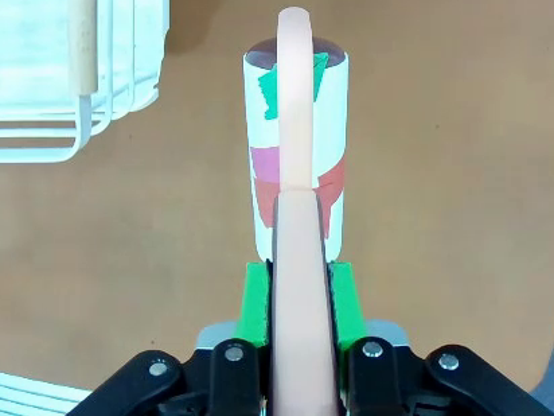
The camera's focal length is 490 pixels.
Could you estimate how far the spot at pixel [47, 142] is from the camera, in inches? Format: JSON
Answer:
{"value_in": 17.1}
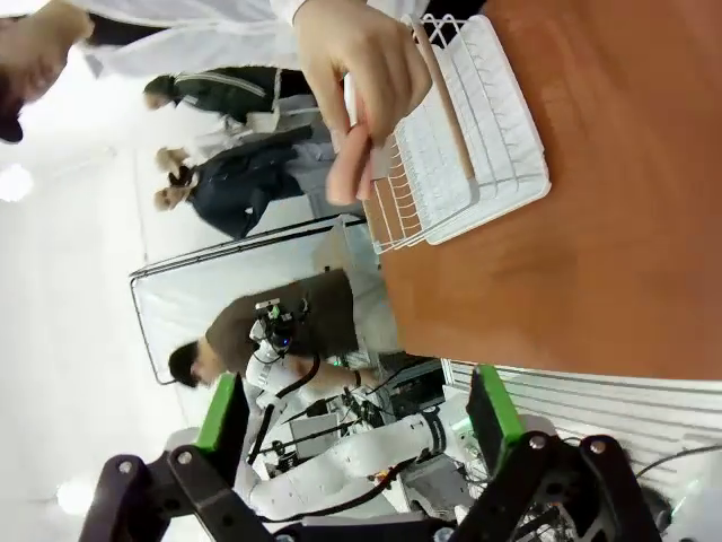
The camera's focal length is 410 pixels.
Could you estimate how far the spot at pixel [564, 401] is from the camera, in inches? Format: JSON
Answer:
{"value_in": 28.7}
